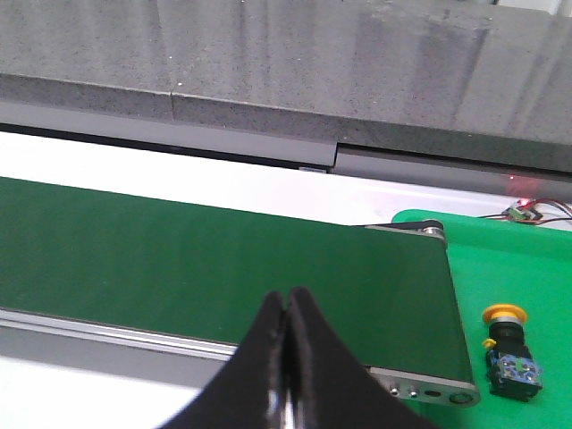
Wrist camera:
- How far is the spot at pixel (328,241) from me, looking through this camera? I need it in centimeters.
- Roughly 41 centimeters from the viewpoint.
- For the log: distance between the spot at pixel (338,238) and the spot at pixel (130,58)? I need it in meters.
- Looks like 0.41 meters.
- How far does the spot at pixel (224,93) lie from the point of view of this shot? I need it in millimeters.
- It's 568 millimeters away.
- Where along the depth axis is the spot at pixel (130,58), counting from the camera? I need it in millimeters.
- I'd estimate 622 millimeters.
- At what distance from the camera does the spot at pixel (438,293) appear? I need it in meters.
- Depth: 0.38 meters.
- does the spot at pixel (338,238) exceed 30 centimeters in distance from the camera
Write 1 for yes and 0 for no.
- 1
